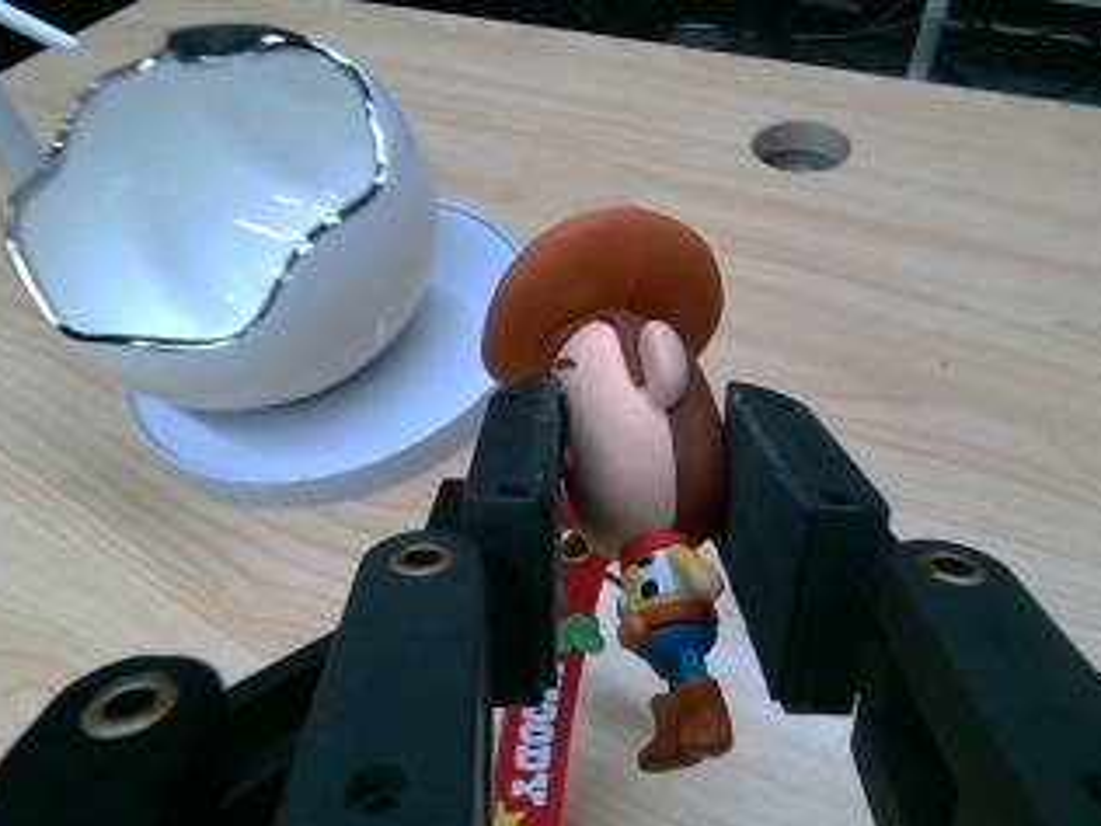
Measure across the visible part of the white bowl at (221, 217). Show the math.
Actual size ≈ 13.5 cm
Opposite edges: (94, 83), (367, 357)
Apparent size = √((367 - 94)² + (357 - 83)²) = 387 px
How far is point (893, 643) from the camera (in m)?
0.067
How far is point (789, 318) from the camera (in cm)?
30.7
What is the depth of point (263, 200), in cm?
31.0
